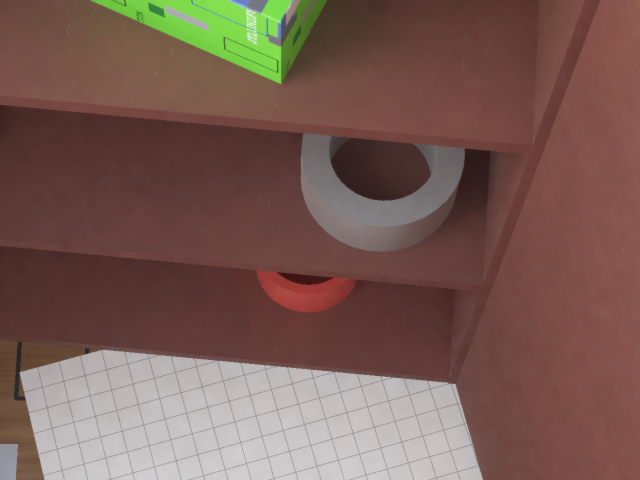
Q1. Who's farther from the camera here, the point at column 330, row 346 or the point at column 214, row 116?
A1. The point at column 330, row 346

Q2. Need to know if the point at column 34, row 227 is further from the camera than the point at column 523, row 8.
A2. Yes

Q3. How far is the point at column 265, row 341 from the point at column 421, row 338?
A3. Roughly 13 cm

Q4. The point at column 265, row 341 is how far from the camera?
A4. Roughly 132 cm

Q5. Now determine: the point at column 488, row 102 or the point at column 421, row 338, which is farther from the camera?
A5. The point at column 421, row 338

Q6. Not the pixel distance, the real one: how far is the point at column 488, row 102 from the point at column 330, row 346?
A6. Roughly 48 cm

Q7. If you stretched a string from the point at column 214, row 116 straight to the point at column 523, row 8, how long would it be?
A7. Roughly 19 cm

